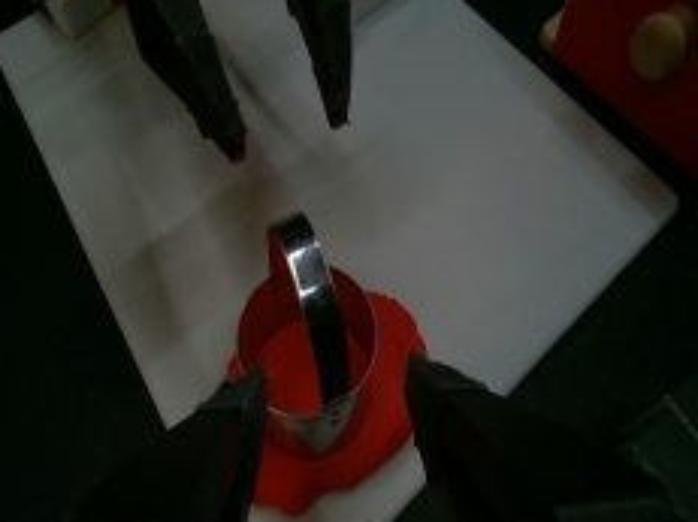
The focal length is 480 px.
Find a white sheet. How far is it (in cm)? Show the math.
Pixel: (500, 152)
Opposite edges: (101, 281), (546, 77)
Size in the image = √((546 − 101)² + (281 − 77)²) = 490 px
Actual size ≈ 27.6 cm
Distance from the camera = focal length × actual size / size in the image = 480 × 27.6 / 490 = 27.0 cm
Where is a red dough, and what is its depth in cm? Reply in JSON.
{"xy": [379, 429], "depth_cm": 20.8}
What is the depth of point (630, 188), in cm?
25.4
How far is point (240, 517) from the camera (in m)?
0.117
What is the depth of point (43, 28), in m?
0.337
